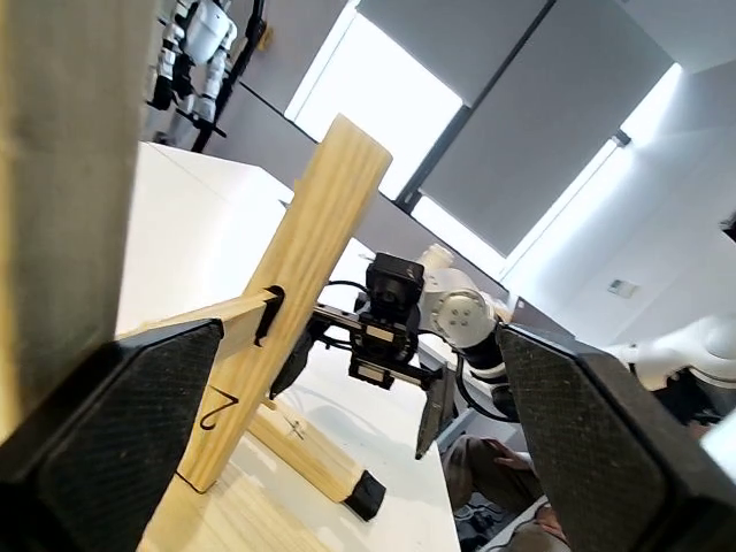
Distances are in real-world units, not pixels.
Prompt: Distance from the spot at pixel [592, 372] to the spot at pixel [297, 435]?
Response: 264 mm

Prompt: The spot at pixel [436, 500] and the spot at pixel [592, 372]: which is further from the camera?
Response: the spot at pixel [436, 500]

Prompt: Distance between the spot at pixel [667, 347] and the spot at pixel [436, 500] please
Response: 265 mm

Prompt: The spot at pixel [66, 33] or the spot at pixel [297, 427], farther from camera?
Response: the spot at pixel [297, 427]

